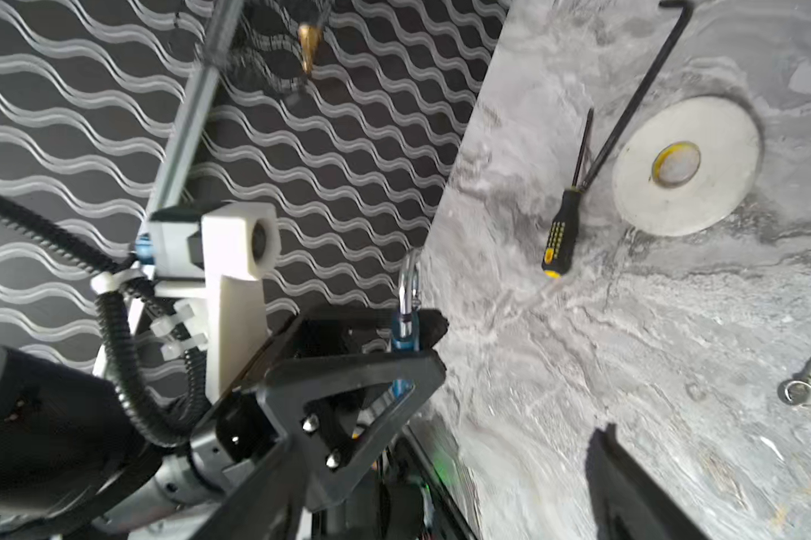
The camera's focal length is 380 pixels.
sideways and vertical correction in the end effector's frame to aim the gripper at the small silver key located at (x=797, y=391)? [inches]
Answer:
To line the gripper up with the small silver key located at (x=797, y=391) in its own frame, it should move 8.9 inches to the right and 4.0 inches down.
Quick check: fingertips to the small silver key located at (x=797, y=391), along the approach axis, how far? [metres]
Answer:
Estimated 0.111 metres.
